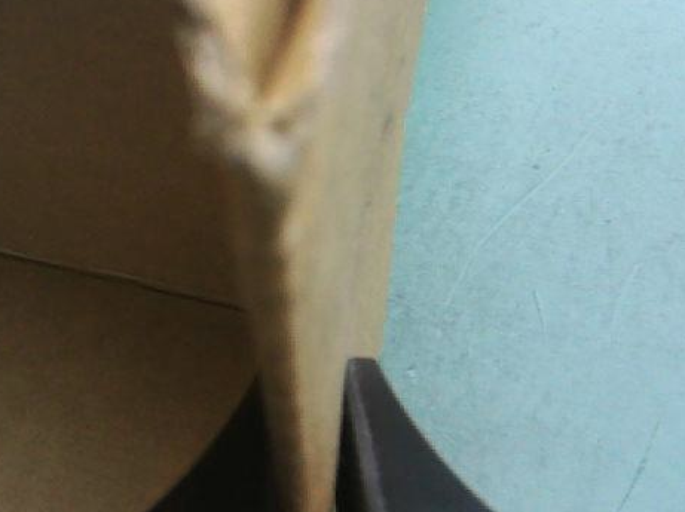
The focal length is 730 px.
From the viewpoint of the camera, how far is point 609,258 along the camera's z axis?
0.251 m

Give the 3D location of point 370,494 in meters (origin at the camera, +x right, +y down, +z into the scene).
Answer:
(0.003, 0.026, 0.081)

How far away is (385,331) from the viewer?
0.235m

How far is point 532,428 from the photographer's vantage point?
0.222 metres

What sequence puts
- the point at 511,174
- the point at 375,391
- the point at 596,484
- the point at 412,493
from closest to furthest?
the point at 412,493 < the point at 375,391 < the point at 596,484 < the point at 511,174

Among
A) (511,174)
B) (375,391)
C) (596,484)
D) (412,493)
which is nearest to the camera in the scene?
(412,493)

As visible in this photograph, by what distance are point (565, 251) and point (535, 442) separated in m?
0.067

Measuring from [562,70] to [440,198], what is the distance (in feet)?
0.264

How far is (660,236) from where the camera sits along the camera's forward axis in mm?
255

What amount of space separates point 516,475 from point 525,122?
131mm

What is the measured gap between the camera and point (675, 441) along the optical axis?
221 millimetres

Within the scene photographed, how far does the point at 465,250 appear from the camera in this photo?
0.251m

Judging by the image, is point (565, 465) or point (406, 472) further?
point (565, 465)

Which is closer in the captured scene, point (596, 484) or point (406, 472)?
point (406, 472)

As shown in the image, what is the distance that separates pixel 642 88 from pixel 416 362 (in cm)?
14.7

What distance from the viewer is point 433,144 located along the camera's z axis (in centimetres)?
27.3

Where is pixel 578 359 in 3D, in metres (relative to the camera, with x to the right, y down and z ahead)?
(0.073, 0.032, 0.233)

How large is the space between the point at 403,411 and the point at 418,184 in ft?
0.561

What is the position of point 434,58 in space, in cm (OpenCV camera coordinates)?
(3.7, -8.0, 29.4)

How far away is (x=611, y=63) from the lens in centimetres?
29.5

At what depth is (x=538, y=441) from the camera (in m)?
0.220

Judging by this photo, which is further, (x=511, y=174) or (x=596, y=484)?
(x=511, y=174)
